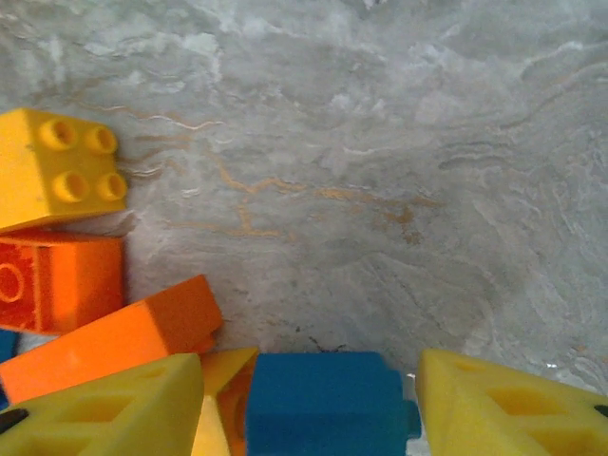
Looking at this photo, what's the depth of pixel x=367, y=49, in cm? Round it. Answer in JSON.
Answer: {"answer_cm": 11}
Pixel x=76, y=284 from pixel x=161, y=299, distance, in cm? Round it. Answer in JSON.
Answer: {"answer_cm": 4}
Going by depth from the camera, is pixel x=190, y=429 the nearer one relative to pixel x=76, y=284? Answer in JSON.
Answer: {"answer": true}
